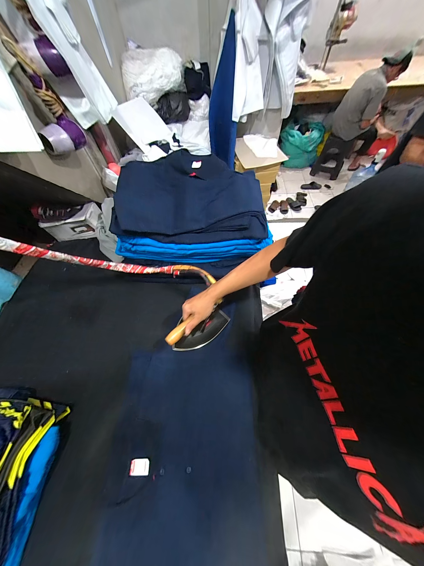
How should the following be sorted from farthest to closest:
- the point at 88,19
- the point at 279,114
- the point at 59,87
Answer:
1. the point at 279,114
2. the point at 88,19
3. the point at 59,87

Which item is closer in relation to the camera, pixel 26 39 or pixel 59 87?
pixel 26 39

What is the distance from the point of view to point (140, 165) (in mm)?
640

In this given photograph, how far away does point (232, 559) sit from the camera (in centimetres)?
40.0

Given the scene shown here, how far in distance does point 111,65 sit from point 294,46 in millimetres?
1097

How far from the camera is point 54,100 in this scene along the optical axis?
0.53 m

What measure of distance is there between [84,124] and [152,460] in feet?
3.64

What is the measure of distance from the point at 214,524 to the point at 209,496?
47mm

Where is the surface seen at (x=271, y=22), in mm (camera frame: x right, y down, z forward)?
(299, -1305, 910)

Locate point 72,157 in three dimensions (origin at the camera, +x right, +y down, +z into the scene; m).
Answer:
(-0.528, -0.473, 0.688)

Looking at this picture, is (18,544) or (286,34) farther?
(286,34)

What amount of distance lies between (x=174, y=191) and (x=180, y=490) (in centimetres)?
82.6

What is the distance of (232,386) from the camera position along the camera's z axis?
0.56m

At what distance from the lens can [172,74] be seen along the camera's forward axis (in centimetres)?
95.2

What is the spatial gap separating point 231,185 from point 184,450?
83.3 centimetres

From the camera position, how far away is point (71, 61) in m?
0.53

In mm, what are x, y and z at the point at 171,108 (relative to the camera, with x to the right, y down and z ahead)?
(-231, -988, 1031)

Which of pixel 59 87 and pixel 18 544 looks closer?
pixel 18 544

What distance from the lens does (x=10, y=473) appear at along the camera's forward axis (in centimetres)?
40.6

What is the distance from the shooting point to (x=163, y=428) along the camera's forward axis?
0.51 m

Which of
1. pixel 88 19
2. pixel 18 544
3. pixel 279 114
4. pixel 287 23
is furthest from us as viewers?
pixel 279 114

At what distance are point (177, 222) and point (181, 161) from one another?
226 millimetres

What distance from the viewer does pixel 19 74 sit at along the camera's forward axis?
49.4cm
